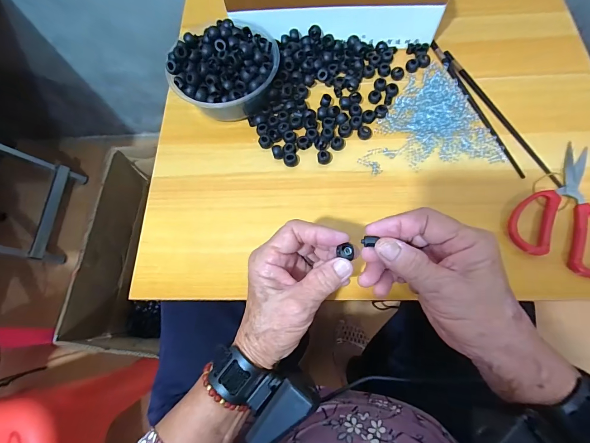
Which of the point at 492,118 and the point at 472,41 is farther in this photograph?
the point at 472,41

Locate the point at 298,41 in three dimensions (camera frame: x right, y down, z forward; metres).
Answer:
(0.005, -0.254, 0.432)

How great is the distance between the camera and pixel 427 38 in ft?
1.420

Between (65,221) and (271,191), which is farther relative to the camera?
(65,221)

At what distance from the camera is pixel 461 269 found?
0.226 metres

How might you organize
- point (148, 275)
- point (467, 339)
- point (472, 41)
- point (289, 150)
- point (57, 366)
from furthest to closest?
point (57, 366), point (472, 41), point (289, 150), point (148, 275), point (467, 339)

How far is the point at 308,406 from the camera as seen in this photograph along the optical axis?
0.244 m

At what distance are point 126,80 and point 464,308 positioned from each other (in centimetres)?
96.9

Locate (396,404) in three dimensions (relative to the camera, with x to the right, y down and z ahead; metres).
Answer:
(0.119, 0.216, 0.361)

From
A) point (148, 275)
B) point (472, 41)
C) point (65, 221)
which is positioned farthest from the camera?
point (65, 221)

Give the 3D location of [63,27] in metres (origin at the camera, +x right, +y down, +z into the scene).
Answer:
(-0.502, -0.420, 0.663)

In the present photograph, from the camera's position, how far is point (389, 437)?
30.1 cm

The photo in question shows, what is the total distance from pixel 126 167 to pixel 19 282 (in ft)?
1.810

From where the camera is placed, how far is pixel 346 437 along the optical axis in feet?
0.967

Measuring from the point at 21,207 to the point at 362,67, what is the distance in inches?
43.98

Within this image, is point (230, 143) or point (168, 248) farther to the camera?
point (230, 143)

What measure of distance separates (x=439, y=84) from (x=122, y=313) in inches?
32.01

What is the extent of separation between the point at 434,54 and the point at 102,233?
715 millimetres

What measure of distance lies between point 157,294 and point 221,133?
224 mm

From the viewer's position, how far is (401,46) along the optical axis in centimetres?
44.6

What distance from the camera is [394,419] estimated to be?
1.074 feet

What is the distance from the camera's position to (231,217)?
37.4 cm

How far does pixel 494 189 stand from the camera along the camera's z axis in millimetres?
368
